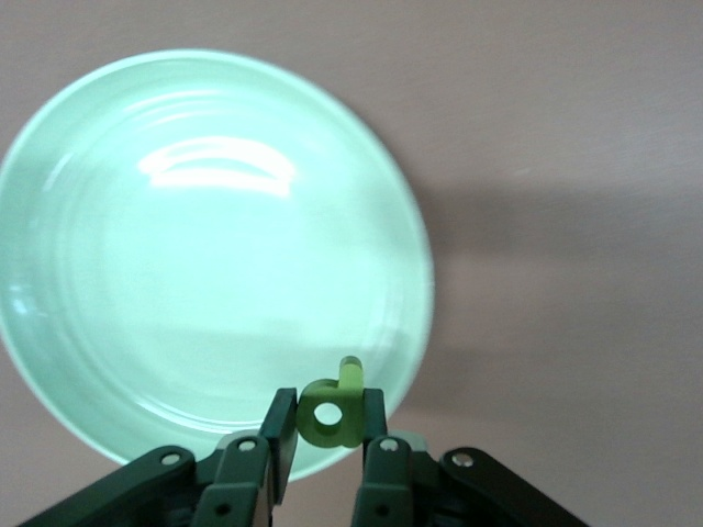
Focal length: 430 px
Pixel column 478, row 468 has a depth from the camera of 106 mm.
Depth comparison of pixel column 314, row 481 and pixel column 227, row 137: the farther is pixel column 314, row 481.
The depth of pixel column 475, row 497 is 98 mm.
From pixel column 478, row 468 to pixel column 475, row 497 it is 9 mm.
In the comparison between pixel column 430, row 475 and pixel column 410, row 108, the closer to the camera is pixel column 430, row 475.
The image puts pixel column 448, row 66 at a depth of 186 mm.
